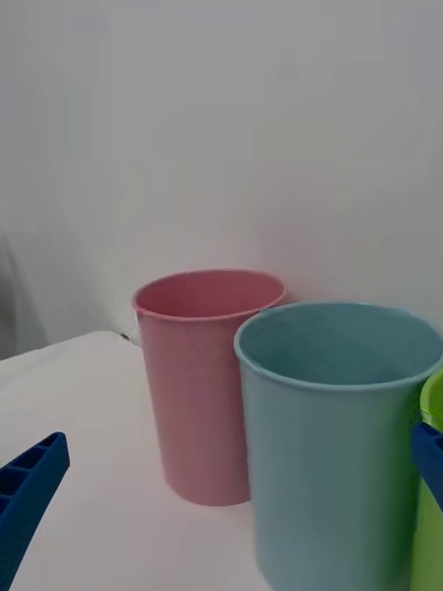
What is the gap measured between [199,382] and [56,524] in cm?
22.8

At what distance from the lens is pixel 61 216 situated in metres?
1.072

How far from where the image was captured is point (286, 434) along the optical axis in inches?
12.38

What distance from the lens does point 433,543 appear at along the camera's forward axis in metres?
0.252

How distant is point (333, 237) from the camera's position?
1.518ft

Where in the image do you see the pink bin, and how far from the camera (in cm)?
(201, 391), 44.0 cm

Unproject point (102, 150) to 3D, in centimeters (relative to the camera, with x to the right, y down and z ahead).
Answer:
(-20.8, -25.4, 81.7)

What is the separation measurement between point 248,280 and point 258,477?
24.7 centimetres

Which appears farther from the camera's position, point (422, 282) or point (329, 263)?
point (329, 263)

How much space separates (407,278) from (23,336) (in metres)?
1.578

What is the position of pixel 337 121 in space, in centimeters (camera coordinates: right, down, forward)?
(10.8, -16.2, 42.6)

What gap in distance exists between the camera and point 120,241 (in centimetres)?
85.8

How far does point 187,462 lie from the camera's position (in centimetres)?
48.2

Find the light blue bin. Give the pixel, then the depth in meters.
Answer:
(336, 448), 0.300 meters

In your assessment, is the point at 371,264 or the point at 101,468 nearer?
the point at 371,264

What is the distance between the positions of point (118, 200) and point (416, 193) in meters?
0.563

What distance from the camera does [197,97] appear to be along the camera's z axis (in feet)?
1.892

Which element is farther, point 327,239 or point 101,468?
point 101,468

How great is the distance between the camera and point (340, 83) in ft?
1.360
